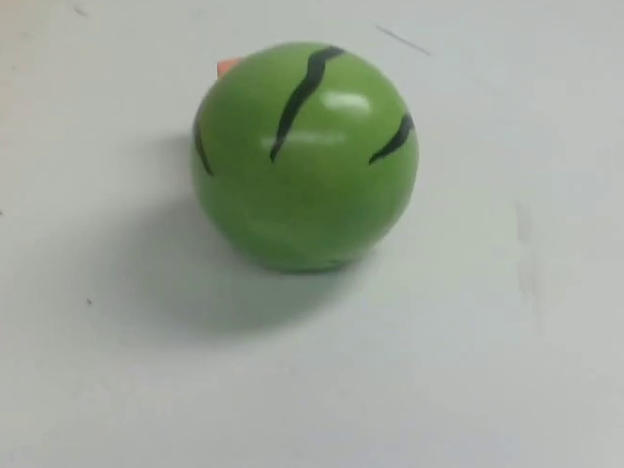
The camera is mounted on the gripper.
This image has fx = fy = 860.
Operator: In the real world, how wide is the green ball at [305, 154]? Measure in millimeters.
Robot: 72 mm.
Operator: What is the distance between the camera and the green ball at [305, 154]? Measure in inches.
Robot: 10.0 in.
